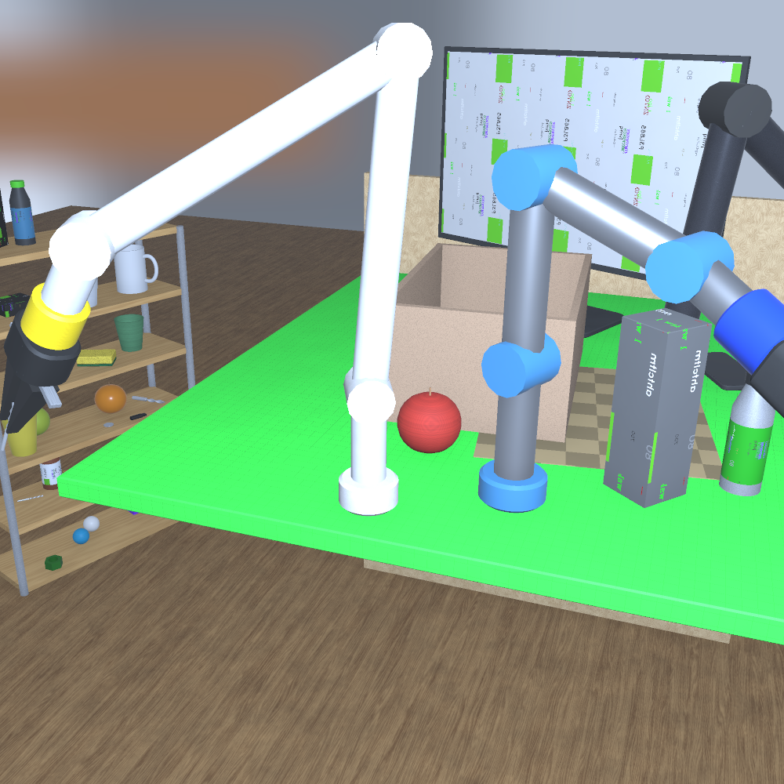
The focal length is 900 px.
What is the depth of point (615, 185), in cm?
155.9
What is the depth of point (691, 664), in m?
2.005
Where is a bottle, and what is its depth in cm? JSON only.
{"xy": [746, 443], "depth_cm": 104.5}
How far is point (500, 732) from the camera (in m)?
1.804
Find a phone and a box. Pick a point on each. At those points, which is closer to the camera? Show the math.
Phone: pixel (725, 371), depth ≈ 144.0 cm
Box: pixel (655, 404), depth ≈ 99.2 cm
Comparison: 99.2 < 144.0
Answer: box
